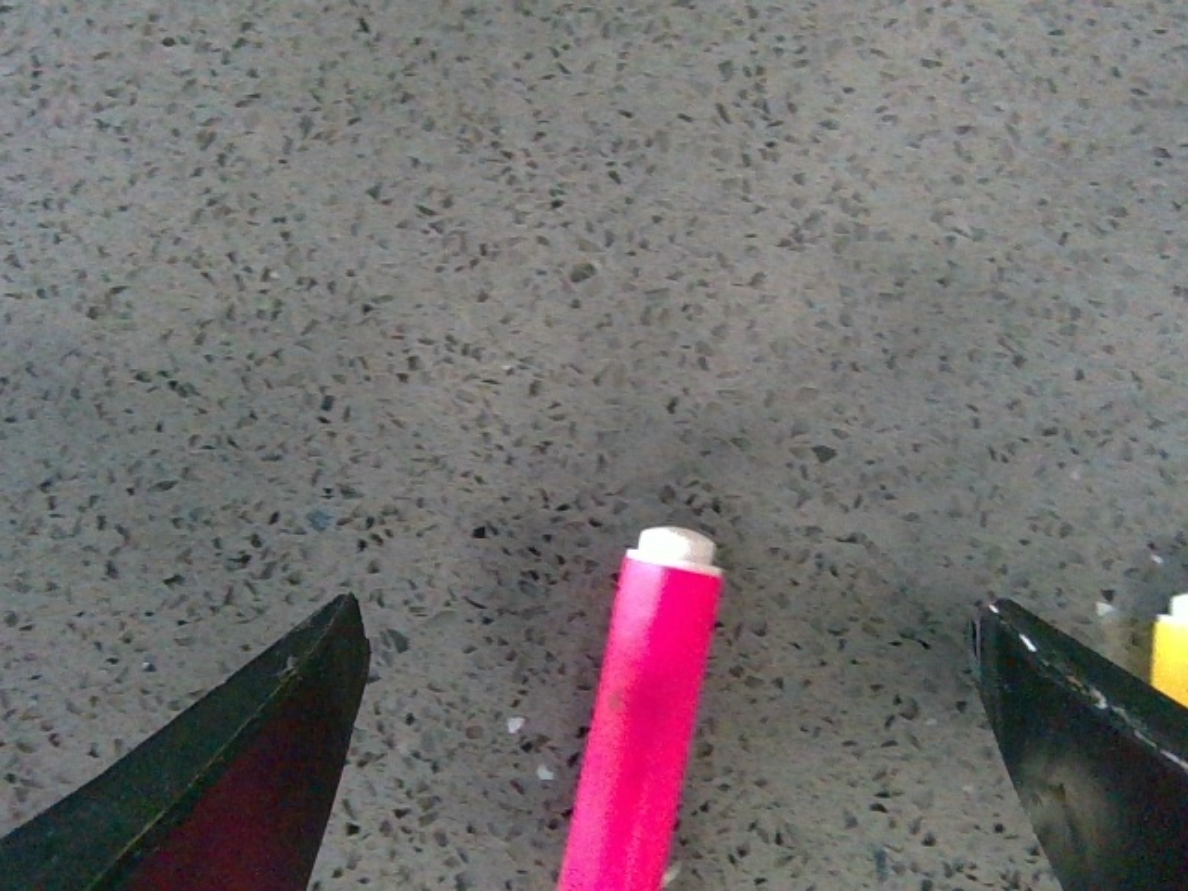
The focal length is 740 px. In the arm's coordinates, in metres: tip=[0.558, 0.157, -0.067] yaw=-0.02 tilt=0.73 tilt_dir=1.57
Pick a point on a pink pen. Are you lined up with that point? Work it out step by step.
Pink pen: pixel (671, 580)
Spot straight below the gripper: (648, 619)
Error right in the picture: about 0.004 m
Error up in the picture: about 0.005 m
Picture right, in the arm's axes = (cos(yaw), sin(yaw)) = (cos(-0.02), sin(-0.02)) = (1.000, -0.020)
Picture up, in the arm's axes = (-sin(yaw), cos(yaw)) = (0.020, 1.000)
Move = error right * picture right + error up * picture up = 0.004 * (1.000, -0.020) + 0.005 * (0.020, 1.000) = (0.004, 0.005) m
Goal = tip + move = (0.558, 0.157) + (0.004, 0.005) = (0.562, 0.162) m
Length of the move = sqrt(0.004^2 + 0.005^2) = 0.006 m
Lined up (within 0.02 m)? 0.006 < 0.02, so yes
